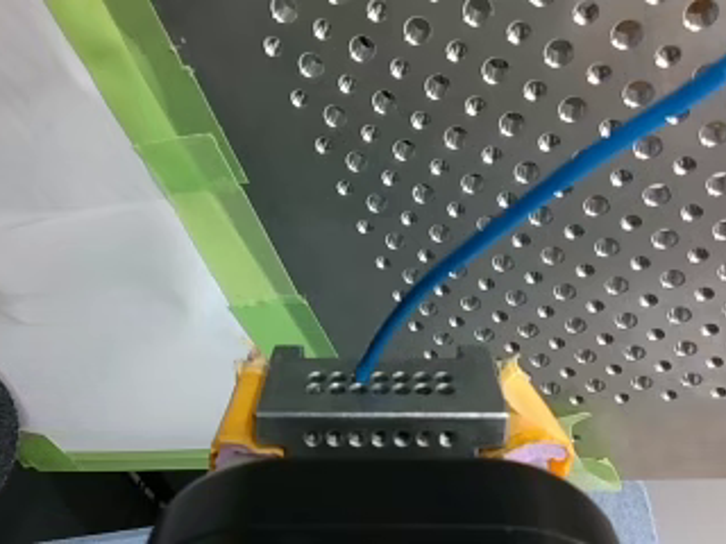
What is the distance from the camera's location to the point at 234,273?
32.4 cm

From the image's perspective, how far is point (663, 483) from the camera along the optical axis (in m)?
0.360

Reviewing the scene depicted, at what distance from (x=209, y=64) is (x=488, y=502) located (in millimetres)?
210

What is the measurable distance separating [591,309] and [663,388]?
0.187 feet

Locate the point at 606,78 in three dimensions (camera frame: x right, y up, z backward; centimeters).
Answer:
(7.7, 6.1, -21.7)

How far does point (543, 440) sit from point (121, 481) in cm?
81.8

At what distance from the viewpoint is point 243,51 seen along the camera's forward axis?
9.54 inches

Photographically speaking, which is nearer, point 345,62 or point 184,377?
point 345,62

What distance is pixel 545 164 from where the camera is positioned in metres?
0.242

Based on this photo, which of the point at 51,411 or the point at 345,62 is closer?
the point at 345,62

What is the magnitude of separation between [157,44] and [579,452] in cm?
27.5

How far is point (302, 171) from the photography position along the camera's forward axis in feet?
0.893

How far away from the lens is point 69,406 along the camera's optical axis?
471 millimetres

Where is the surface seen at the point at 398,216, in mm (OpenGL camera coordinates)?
(14, 22, -275)

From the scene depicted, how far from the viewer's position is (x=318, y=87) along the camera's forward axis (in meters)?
0.244

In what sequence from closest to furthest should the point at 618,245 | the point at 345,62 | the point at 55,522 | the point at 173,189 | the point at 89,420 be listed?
1. the point at 345,62
2. the point at 618,245
3. the point at 173,189
4. the point at 89,420
5. the point at 55,522

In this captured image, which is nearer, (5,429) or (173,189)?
(173,189)

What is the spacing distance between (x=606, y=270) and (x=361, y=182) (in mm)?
102

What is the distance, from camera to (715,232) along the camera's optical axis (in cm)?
24.5

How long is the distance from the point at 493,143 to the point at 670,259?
0.268 feet

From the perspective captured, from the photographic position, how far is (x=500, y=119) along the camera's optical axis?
23.5 centimetres

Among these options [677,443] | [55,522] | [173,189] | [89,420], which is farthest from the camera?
[55,522]

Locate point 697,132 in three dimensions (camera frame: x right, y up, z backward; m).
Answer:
(0.108, 0.045, -0.221)
